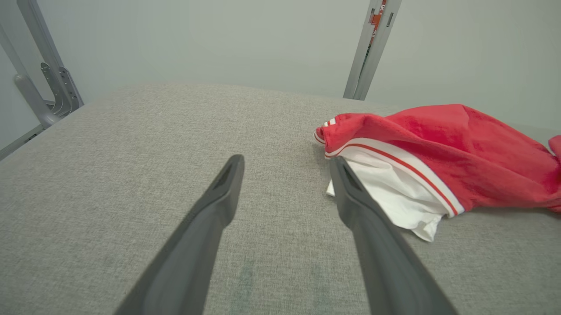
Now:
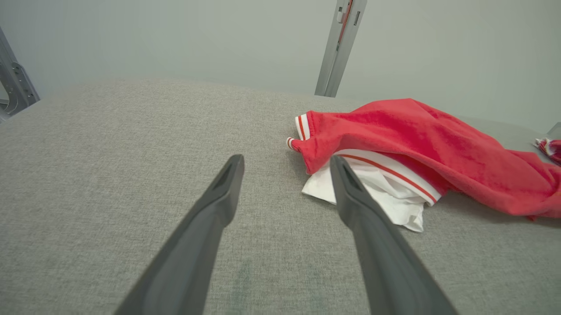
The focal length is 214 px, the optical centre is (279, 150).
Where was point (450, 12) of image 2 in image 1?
[490, 12]
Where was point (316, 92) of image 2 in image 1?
[345, 96]
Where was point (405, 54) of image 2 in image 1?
[441, 56]
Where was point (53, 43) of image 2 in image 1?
[94, 48]
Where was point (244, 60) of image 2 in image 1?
[273, 64]
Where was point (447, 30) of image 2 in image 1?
[486, 30]
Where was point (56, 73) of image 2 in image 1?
[97, 77]
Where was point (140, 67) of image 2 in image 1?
[174, 71]
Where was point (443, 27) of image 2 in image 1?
[483, 28]
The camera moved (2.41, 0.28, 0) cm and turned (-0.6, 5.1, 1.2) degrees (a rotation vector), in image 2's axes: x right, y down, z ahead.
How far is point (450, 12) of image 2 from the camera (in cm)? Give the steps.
Same point in image 1: (490, 12)
Lens distortion: too large to triangulate
Depth by eye ≈ 57.9 cm
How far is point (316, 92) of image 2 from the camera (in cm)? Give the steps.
Same point in image 1: (345, 96)
Lens distortion: small
With the camera's turn undone = (345, 96) rotated by (0.6, -5.1, -1.2) degrees = (324, 94)
Parallax in x = 324 - 316 = 8 px, too small to triangulate
Depth by eye ≈ 72.2 cm
